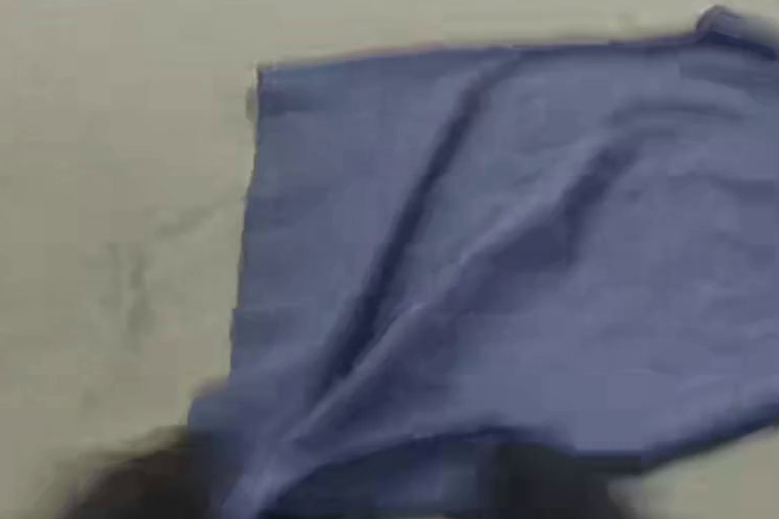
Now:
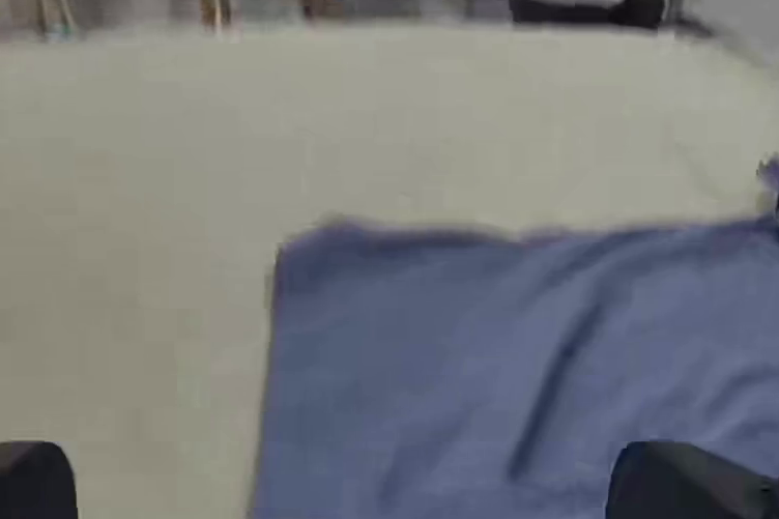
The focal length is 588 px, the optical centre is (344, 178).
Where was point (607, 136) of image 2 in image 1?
[578, 10]
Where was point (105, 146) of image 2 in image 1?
[102, 42]
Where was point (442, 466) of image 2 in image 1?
[409, 234]
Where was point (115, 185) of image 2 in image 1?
[112, 67]
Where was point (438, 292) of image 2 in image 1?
[408, 113]
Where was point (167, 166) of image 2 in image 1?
[160, 49]
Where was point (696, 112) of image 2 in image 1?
out of view
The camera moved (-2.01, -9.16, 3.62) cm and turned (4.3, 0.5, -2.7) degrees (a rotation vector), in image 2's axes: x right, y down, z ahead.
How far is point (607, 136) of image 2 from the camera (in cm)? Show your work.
Match in image 1: (578, 10)
Lens distortion: too large to triangulate
Depth by eye ~ 64.5 cm
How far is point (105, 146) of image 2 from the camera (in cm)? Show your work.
Match in image 1: (102, 42)
Lens distortion: too large to triangulate
Depth by eye ~ 63.6 cm
